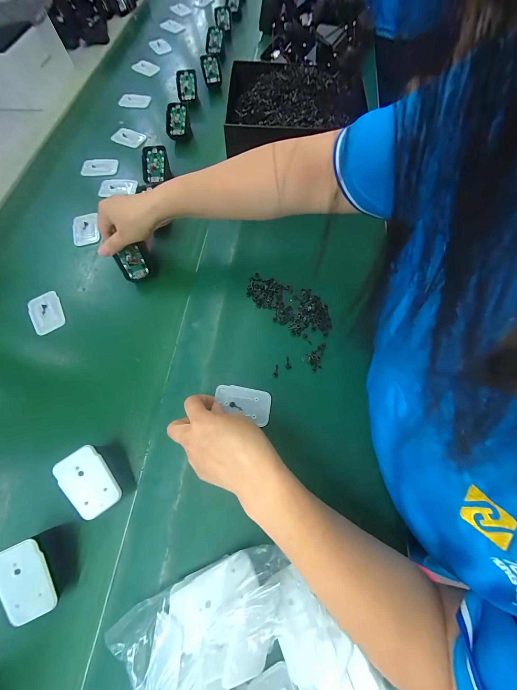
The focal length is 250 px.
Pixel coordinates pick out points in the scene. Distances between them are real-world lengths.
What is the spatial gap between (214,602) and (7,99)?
95.5cm

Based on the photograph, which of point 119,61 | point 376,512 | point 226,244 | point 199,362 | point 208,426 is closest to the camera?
point 208,426

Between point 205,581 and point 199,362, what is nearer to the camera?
point 205,581

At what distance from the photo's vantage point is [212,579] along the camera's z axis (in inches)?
9.16

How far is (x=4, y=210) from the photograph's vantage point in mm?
423

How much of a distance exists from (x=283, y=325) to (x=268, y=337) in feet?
0.094

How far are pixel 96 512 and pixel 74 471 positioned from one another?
0.048 meters

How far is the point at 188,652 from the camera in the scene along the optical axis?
0.202 m

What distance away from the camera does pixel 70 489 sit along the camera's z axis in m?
0.254

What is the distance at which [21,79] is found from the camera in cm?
50.7

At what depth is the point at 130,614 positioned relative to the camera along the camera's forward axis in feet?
0.737

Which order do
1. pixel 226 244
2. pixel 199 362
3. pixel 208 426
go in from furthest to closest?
pixel 226 244
pixel 199 362
pixel 208 426

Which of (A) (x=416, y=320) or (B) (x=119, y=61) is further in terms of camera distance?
(B) (x=119, y=61)

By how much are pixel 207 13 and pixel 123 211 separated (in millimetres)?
888

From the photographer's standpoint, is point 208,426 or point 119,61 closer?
point 208,426

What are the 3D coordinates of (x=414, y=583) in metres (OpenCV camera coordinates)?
(0.123, 0.188, 0.194)

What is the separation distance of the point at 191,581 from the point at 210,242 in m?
0.429

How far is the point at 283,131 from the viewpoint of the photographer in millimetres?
380

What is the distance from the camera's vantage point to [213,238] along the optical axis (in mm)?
402

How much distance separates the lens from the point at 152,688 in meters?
0.191

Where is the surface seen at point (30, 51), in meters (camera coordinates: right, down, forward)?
(-0.457, -0.588, 0.494)

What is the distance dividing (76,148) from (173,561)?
705mm

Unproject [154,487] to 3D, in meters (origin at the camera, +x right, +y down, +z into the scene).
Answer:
(-0.117, 0.161, 0.279)
